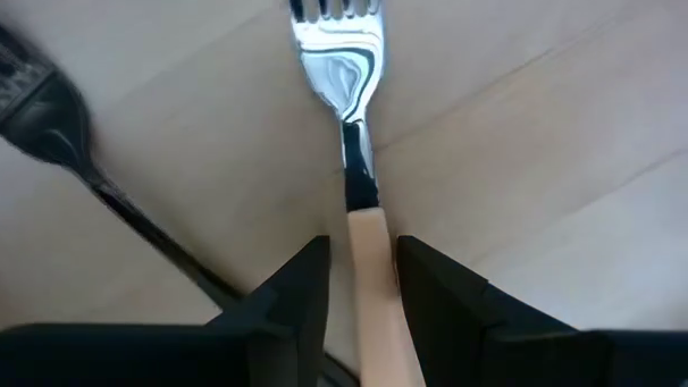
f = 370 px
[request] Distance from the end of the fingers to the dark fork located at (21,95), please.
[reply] about 9.7cm
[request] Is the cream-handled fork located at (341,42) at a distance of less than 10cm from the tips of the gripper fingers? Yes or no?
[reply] yes
